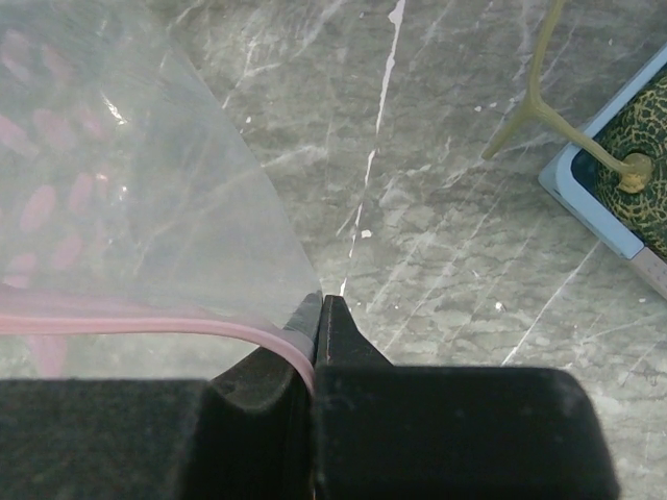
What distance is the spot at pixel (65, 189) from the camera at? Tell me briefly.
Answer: The spot at pixel (65, 189) sits 0.375 m from the camera.
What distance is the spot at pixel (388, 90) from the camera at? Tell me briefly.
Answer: The spot at pixel (388, 90) sits 0.335 m from the camera.
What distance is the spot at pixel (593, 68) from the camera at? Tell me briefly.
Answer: The spot at pixel (593, 68) sits 0.309 m from the camera.
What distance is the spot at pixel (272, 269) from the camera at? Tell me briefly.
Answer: The spot at pixel (272, 269) sits 0.360 m from the camera.
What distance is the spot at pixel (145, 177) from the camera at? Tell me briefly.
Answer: The spot at pixel (145, 177) sits 0.365 m from the camera.
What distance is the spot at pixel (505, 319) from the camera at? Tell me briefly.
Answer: The spot at pixel (505, 319) sits 0.332 m from the camera.
